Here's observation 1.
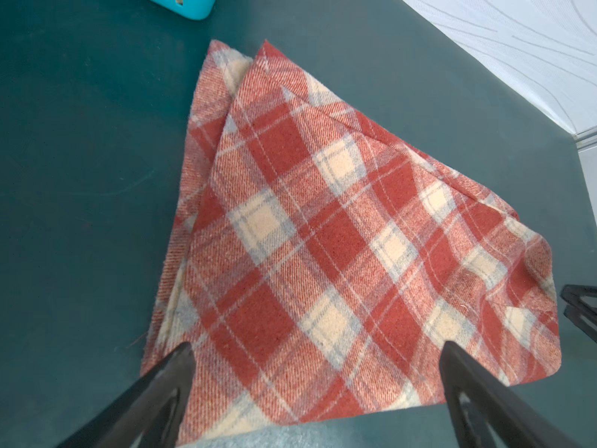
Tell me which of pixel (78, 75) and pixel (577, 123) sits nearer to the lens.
pixel (78, 75)
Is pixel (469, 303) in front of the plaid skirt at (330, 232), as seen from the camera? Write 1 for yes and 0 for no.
0
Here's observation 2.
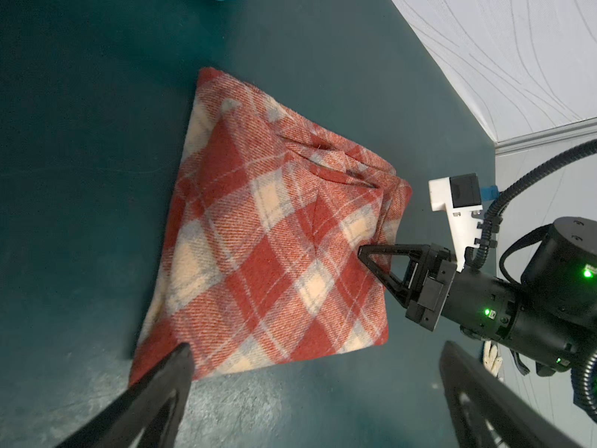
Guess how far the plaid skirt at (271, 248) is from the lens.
22.7 cm
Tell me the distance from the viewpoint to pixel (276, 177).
23.1 cm
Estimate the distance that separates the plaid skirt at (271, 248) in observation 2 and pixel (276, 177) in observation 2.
6.1 cm
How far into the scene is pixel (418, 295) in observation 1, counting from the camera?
24.3 cm
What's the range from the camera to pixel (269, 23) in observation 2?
26.1 cm
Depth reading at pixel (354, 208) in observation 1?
23.6 cm
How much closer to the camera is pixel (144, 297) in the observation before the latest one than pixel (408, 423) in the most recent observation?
19.3 cm
